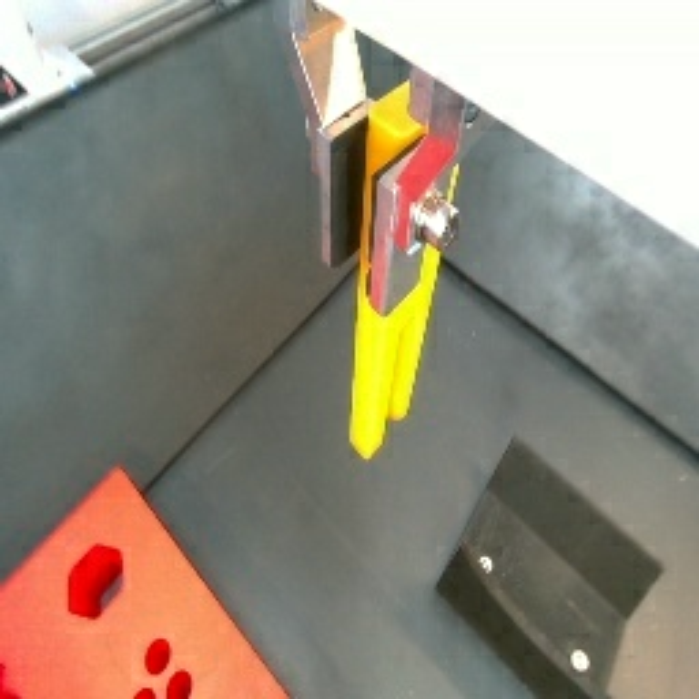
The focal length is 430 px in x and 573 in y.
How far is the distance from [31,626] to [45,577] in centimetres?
2.1

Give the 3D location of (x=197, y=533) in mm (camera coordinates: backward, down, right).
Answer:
(-334, 107, -113)

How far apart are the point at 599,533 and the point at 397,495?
0.153 m

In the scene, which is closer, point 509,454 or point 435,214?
point 435,214

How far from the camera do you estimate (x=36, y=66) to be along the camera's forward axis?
41.9 cm

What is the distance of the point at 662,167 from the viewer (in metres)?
0.063

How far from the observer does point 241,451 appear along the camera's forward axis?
0.367m

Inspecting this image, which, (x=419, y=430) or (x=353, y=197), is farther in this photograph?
(x=419, y=430)

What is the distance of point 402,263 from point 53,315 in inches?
10.99

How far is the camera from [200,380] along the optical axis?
1.202 feet

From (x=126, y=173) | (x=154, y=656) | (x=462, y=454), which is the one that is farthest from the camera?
(x=462, y=454)

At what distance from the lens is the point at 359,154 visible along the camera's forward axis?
0.134 m

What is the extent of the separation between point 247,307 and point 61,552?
19.7 centimetres

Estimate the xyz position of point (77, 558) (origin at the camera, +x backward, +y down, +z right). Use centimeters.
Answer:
(-27.4, 10.0, -17.1)

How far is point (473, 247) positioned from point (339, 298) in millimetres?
150

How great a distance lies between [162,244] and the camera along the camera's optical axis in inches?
13.57

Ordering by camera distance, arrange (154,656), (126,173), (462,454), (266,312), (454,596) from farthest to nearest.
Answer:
(266,312) > (462,454) > (126,173) > (454,596) > (154,656)

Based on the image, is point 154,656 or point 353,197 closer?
point 353,197

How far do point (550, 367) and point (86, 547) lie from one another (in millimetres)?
411

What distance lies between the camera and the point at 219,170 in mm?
370

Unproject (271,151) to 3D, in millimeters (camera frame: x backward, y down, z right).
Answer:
(-399, -141, -65)

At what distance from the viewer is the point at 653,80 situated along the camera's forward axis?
0.061 m

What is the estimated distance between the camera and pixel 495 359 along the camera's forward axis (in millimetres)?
425
